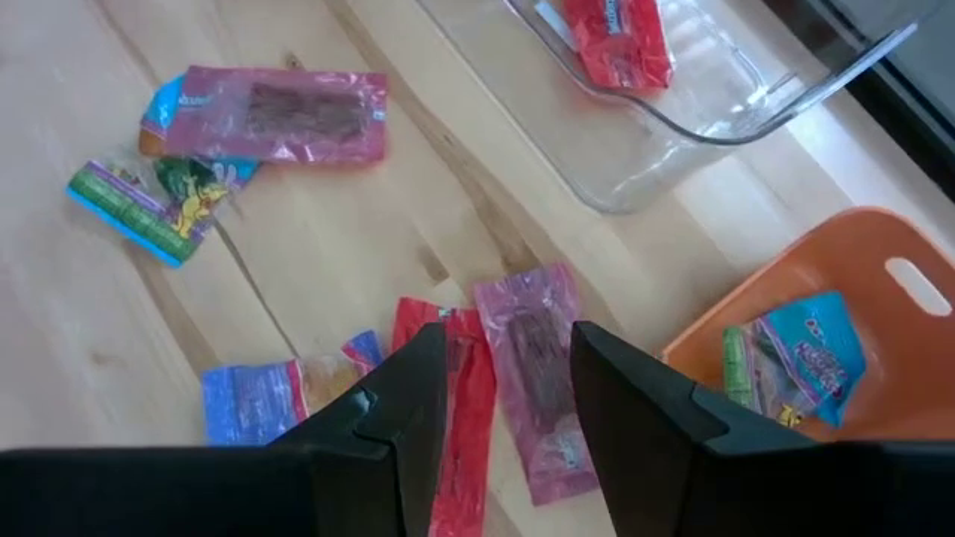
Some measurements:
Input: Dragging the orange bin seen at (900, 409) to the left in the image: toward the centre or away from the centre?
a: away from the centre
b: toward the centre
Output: b
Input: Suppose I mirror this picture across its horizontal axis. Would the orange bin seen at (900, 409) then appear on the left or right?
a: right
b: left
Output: a
